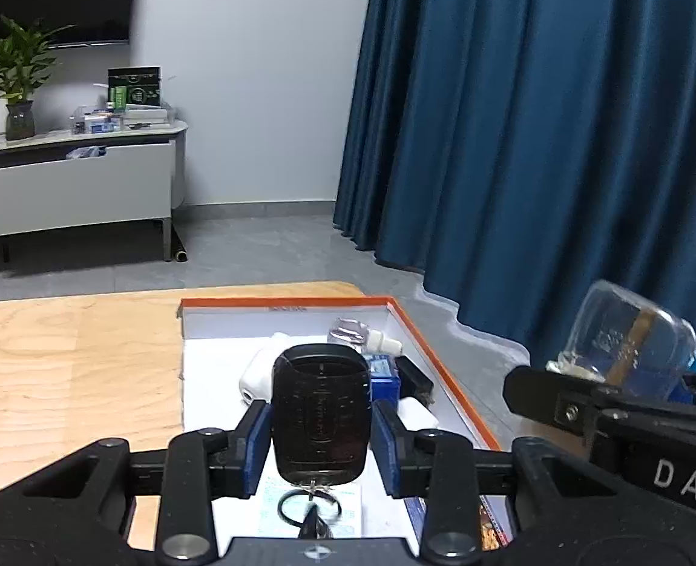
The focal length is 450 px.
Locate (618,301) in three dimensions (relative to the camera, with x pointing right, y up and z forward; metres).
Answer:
(0.097, -0.005, 0.141)

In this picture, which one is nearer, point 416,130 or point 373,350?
point 373,350

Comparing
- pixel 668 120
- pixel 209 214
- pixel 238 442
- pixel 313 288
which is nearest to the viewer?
pixel 238 442

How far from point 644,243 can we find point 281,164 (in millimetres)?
1409

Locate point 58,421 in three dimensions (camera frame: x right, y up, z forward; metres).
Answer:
(-0.239, -0.112, 0.306)

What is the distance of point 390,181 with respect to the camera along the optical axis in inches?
62.18

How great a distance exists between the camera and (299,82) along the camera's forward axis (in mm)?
1662

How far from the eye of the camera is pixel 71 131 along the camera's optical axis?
117.2cm

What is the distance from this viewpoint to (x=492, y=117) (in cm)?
119.4

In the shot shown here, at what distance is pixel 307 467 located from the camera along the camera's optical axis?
0.148 metres

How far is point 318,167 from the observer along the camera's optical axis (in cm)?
189.8

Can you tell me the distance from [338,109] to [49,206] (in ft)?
3.890

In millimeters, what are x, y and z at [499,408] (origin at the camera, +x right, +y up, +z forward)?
(365, -295, 1007)

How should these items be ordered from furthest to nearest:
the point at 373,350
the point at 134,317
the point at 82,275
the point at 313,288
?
the point at 82,275, the point at 313,288, the point at 134,317, the point at 373,350

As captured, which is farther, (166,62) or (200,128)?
(200,128)

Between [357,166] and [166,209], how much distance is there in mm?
774

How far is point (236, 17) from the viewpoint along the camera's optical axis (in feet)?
4.689

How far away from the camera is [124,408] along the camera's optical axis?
1.098 feet

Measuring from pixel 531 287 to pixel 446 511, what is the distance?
3.868 ft

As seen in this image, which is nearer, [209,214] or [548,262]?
[548,262]

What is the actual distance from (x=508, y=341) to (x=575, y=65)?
788mm

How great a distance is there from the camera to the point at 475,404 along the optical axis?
1.008 metres

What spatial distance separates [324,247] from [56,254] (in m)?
0.991
